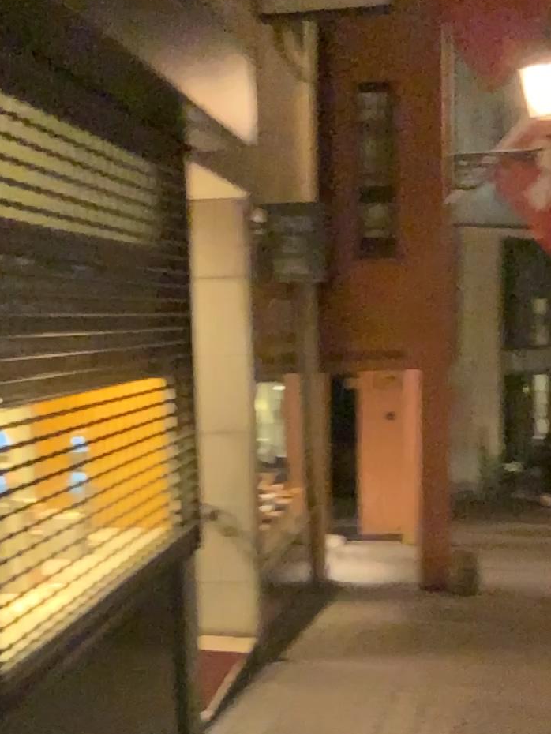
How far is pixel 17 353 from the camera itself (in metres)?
3.79

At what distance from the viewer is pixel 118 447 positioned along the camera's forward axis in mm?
4744

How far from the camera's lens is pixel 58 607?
4115mm

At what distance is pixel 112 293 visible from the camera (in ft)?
15.5

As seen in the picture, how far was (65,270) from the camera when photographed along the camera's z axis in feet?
13.9
